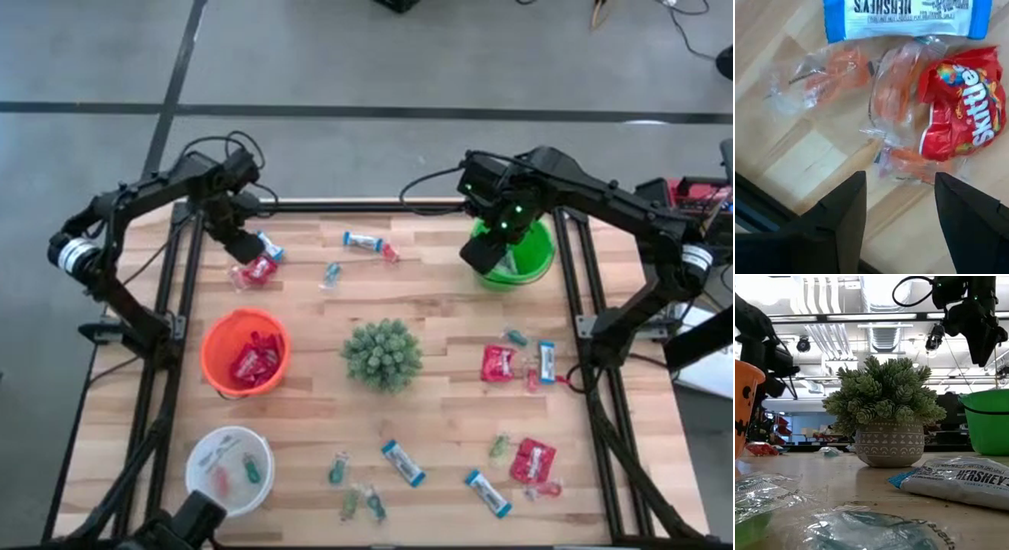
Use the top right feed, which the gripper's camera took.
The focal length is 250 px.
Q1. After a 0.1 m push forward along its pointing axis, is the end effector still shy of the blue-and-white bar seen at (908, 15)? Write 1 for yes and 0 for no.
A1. 0

